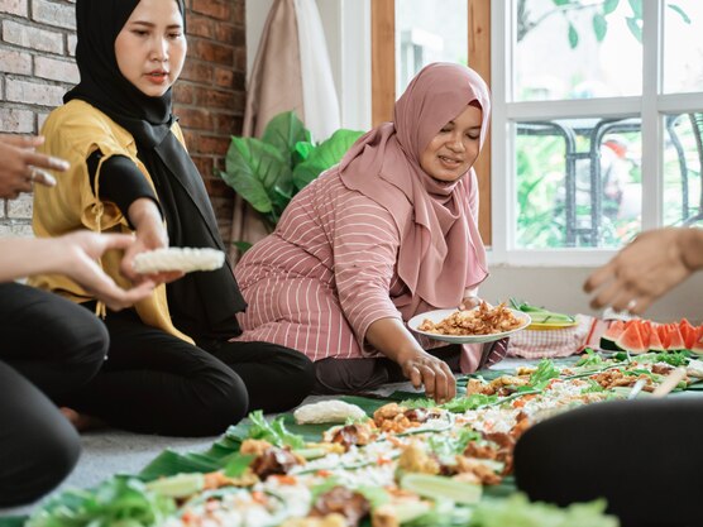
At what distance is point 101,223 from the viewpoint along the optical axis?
2035mm

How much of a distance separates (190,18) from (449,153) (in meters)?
1.81

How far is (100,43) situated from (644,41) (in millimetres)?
2682

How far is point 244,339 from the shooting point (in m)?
2.65

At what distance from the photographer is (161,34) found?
2.22 m

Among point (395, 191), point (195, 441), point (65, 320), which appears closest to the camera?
point (65, 320)

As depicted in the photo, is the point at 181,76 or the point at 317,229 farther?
the point at 181,76

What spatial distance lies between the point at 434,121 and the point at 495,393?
0.86 m

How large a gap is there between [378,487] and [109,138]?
1056mm

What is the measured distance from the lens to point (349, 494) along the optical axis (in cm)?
131

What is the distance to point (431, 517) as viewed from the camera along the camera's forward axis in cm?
125

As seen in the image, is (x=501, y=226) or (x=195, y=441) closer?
(x=195, y=441)

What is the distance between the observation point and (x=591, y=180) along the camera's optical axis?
4.29 m

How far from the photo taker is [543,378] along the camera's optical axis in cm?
248

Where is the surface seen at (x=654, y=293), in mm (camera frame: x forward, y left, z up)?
(1280, -412, -41)

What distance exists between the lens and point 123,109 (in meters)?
2.21

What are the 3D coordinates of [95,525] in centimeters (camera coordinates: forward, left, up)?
(118, 32, -32)

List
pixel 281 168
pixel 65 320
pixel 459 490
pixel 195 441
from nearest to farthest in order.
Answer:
pixel 459 490
pixel 65 320
pixel 195 441
pixel 281 168

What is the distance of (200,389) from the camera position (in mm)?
2004

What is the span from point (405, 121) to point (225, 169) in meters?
1.57

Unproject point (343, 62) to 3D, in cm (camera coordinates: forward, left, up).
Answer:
(458, 4, 97)

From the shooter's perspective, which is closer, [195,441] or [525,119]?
[195,441]

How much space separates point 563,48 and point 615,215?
80 cm
